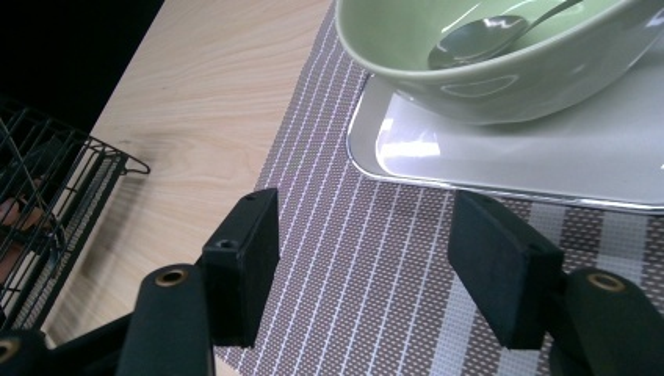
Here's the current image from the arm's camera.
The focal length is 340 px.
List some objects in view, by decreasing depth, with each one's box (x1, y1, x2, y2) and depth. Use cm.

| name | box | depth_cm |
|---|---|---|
| gray woven placemat | [216, 5, 664, 376] | 16.4 |
| metal spoon | [429, 0, 581, 69] | 15.9 |
| white tray | [348, 39, 664, 215] | 12.5 |
| green bowl | [335, 0, 664, 124] | 9.1 |

